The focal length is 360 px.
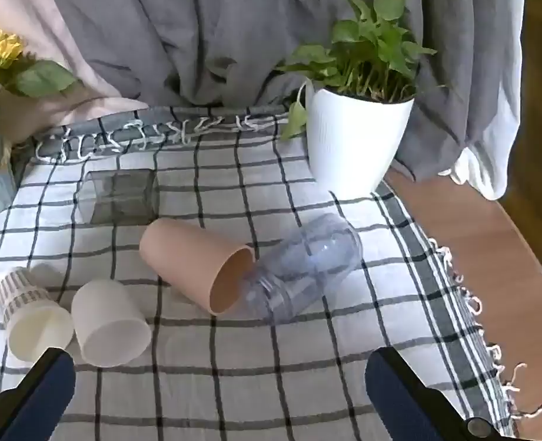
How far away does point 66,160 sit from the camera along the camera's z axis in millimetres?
543

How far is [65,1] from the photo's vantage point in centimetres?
43.8

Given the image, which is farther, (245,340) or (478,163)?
(478,163)

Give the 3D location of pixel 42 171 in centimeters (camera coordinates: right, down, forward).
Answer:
(-38.2, -9.0, 52.4)

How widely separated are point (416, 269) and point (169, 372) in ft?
0.993

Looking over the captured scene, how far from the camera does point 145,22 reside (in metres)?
0.435

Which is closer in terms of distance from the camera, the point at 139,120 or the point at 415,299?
the point at 415,299

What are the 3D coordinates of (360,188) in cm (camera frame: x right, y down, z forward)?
(12.5, -4.5, 49.5)

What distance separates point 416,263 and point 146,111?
0.470 meters

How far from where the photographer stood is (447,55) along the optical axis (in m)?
0.410

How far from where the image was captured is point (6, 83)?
396 millimetres

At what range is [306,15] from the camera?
50.5cm

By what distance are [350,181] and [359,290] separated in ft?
0.526

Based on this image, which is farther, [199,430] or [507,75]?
[507,75]

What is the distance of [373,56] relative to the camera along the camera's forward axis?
15.81 inches

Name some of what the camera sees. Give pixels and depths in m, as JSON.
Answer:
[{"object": "checked cloth", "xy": [215, 432], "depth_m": 0.275}]

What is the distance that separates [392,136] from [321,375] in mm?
292

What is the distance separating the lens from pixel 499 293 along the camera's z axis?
1.305ft
